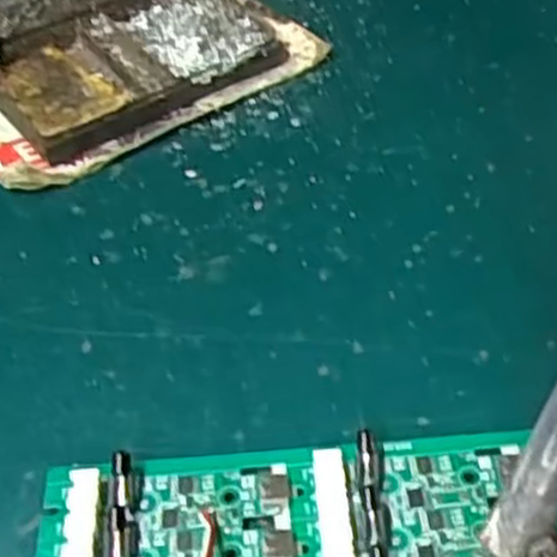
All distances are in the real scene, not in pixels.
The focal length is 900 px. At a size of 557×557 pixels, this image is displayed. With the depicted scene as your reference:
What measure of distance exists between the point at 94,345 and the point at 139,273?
1.24 inches

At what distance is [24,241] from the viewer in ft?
1.024

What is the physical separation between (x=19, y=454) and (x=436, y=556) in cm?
11.6

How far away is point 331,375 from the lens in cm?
26.7

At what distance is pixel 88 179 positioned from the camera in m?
0.331

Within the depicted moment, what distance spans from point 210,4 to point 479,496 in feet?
0.835

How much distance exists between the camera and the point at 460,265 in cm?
29.8

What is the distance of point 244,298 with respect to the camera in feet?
0.947

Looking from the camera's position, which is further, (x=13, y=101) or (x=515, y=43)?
(x=515, y=43)

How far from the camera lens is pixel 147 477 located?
0.790 ft

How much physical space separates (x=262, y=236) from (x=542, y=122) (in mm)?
122

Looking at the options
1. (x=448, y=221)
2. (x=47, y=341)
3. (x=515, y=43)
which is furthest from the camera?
(x=515, y=43)

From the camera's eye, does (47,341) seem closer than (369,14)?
Yes

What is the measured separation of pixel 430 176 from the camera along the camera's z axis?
1.072 ft

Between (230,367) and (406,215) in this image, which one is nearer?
(230,367)

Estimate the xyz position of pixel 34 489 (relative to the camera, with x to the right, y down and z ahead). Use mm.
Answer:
(-65, 56, 242)

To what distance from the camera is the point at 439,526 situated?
0.748 feet

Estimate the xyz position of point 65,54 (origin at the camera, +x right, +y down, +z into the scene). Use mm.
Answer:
(-88, -92, 370)

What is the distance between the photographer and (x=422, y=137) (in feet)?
1.120

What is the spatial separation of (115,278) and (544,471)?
16.1 centimetres

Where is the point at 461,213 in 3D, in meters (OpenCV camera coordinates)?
(0.065, -0.023, 0.313)

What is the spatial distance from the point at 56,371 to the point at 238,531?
8.0 centimetres

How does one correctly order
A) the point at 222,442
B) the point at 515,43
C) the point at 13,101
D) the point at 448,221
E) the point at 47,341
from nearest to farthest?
the point at 222,442 → the point at 47,341 → the point at 448,221 → the point at 13,101 → the point at 515,43
